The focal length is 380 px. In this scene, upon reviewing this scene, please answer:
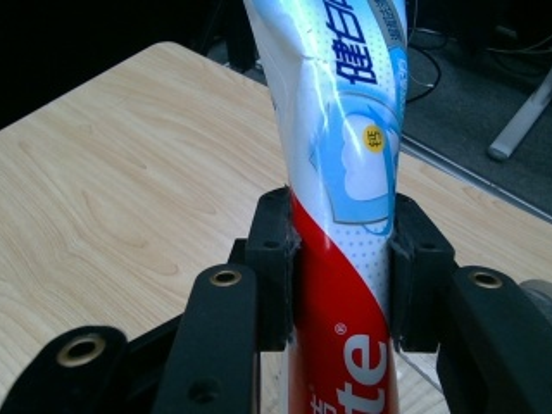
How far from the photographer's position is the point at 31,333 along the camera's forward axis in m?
0.30

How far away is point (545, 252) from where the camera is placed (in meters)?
0.31

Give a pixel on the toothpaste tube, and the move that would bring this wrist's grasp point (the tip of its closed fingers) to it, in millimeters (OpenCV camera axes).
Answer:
[344,156], offset (-2, -18, -30)

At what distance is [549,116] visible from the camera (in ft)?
4.36

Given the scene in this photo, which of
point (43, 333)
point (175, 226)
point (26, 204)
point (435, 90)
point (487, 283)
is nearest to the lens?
point (487, 283)

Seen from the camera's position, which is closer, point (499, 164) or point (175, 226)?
point (175, 226)

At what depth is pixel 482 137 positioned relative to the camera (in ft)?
4.21

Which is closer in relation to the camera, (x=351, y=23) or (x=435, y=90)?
(x=351, y=23)

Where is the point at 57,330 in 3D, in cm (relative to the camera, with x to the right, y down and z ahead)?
(-16.5, 9.4, 29.7)

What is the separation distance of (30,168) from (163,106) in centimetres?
15.1

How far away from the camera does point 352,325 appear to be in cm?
8.1

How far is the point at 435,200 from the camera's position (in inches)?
13.60

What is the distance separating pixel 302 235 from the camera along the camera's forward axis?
8.6cm

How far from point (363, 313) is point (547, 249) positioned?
31.5 cm

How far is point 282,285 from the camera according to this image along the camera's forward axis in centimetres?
7.8

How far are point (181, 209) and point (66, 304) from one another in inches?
4.69

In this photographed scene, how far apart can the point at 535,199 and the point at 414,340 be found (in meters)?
1.30

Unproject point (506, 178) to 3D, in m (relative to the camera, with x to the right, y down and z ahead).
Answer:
(0.753, -0.093, 1.169)
